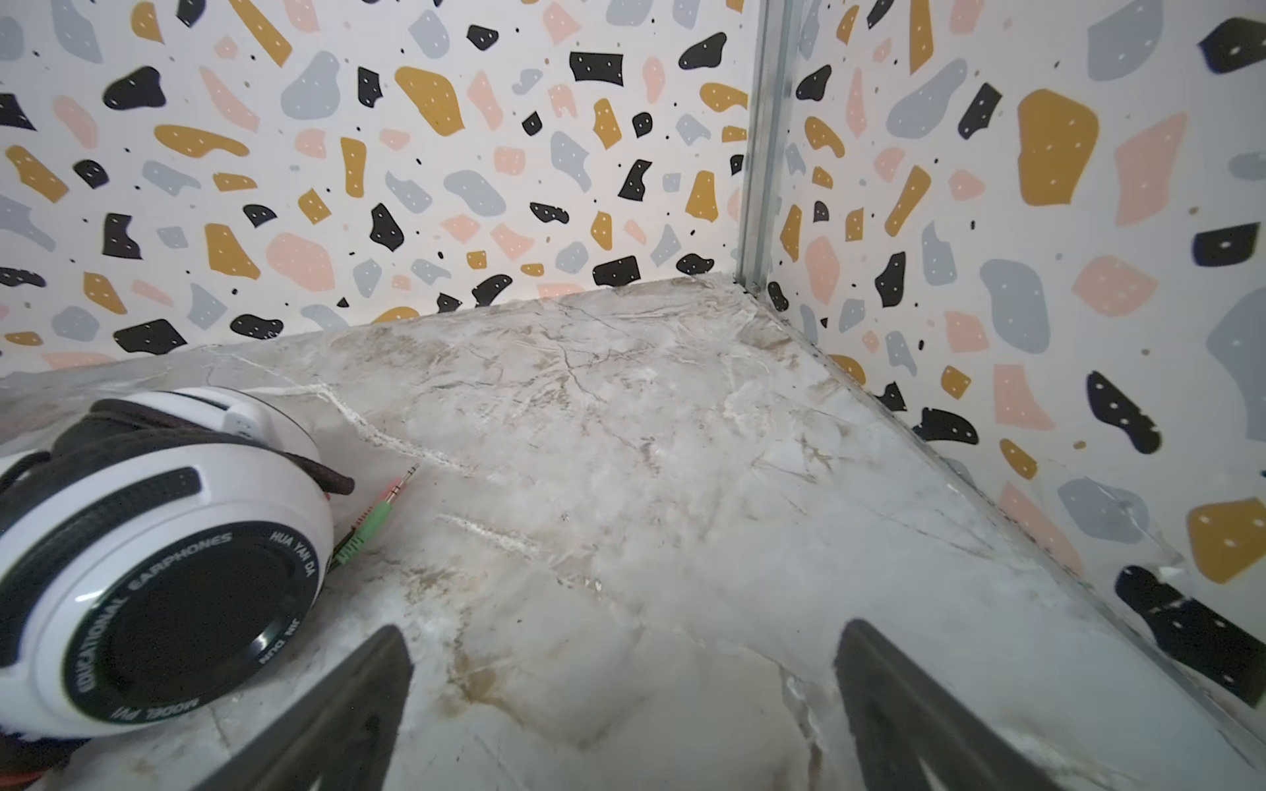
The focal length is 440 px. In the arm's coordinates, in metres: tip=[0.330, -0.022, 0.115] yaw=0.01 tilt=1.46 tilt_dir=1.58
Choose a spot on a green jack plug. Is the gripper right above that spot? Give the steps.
Green jack plug: pixel (363, 528)
Going straight down, the gripper lands: below the picture
Gap right in the picture ~ -0.138 m
Gap up in the picture ~ 0.110 m
Picture right, in the arm's axes = (cos(yaw), sin(yaw)) = (cos(0.01), sin(0.01)) = (1.000, 0.010)
Picture up, in the arm's axes = (-sin(yaw), cos(yaw)) = (-0.010, 1.000)
Move = gap right * picture right + gap up * picture up = -0.138 * (1.000, 0.010) + 0.110 * (-0.010, 1.000) = (-0.139, 0.109) m
Goal = tip + move = (0.330, -0.022) + (-0.139, 0.109) = (0.191, 0.087) m
Length of the move = sqrt((-0.139)**2 + 0.109**2) = 0.177 m
Lined up (within 0.02 m)? 0.177 >= 0.02, so no
